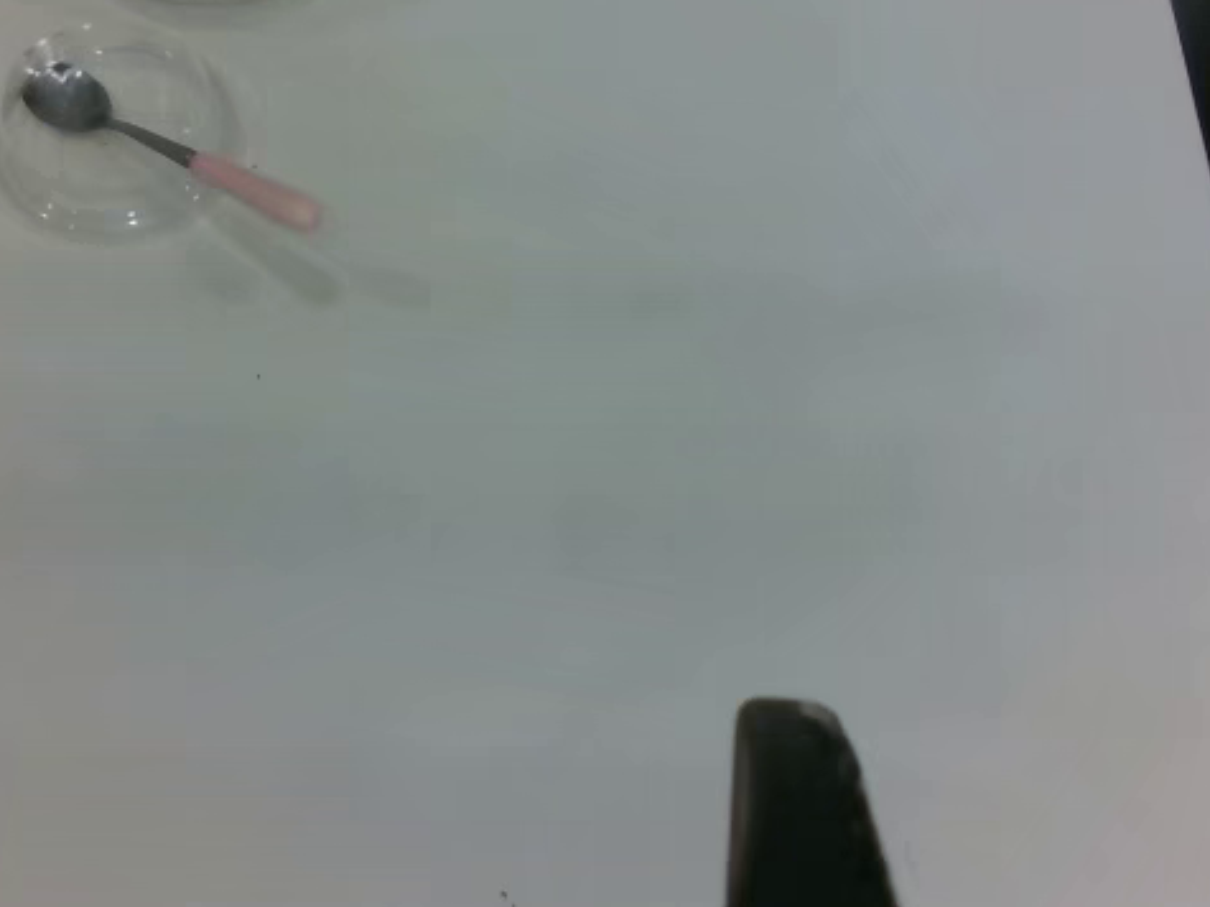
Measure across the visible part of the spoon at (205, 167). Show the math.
True size ~ 11.8 cm
Opposite edges: (30, 79), (319, 224)
Size in pixels = sqrt((319 - 30)**2 + (224 - 79)**2) = 323 px
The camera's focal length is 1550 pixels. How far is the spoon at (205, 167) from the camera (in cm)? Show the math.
Depth = focal length * true size / size in pixels = 1550 * 11.8 / 323 = 56.6 cm
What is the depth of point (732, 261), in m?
0.53
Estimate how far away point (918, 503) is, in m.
0.49
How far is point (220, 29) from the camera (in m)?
0.57
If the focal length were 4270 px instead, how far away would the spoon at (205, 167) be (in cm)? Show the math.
Depth = focal length * true size / size in pixels = 4270 * 11.8 / 323 = 156.0 cm
